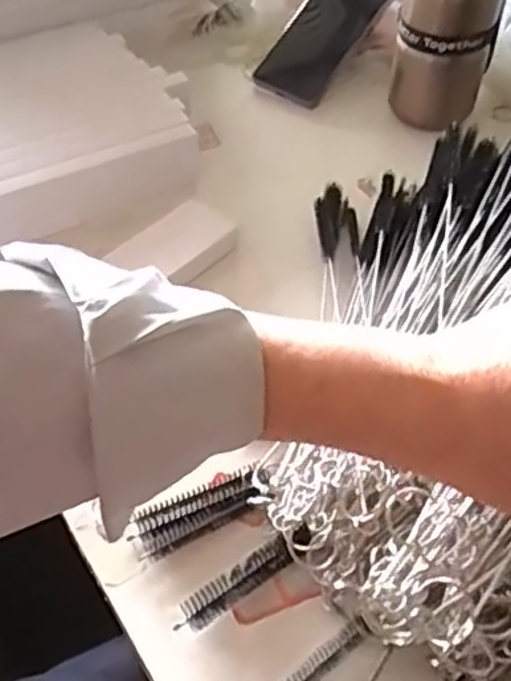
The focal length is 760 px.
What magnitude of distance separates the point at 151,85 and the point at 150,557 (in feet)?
1.259

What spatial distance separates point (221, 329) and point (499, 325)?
0.375 feet

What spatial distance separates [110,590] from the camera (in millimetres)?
398

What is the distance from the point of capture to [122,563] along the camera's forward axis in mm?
405

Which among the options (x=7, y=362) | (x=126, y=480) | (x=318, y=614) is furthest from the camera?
(x=318, y=614)

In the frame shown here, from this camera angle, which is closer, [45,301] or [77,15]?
[45,301]

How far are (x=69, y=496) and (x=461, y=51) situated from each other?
490 mm

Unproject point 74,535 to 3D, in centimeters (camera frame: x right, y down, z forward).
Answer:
(-9.8, 10.5, 41.6)

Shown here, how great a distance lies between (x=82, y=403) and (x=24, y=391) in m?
0.020

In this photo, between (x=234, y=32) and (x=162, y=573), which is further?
(x=234, y=32)

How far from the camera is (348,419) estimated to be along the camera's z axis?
25.9 cm

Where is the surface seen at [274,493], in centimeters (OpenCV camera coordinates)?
(0.9, 8.1, 41.5)

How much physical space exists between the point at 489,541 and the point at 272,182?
38.0cm

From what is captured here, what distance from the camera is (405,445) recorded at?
25.9 centimetres

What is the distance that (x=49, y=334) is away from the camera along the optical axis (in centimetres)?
25.7

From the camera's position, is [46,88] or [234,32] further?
[234,32]

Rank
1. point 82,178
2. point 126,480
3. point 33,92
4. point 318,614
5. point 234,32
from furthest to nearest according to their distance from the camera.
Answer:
point 234,32
point 33,92
point 82,178
point 318,614
point 126,480

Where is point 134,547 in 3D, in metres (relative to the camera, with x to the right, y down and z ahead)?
(-0.064, 0.109, 0.408)

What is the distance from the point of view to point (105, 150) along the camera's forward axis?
0.549 metres

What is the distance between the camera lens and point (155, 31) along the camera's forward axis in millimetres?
739

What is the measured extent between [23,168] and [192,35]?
30.8 centimetres

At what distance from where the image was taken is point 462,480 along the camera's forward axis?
0.261 metres

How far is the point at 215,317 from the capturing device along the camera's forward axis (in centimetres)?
26.1
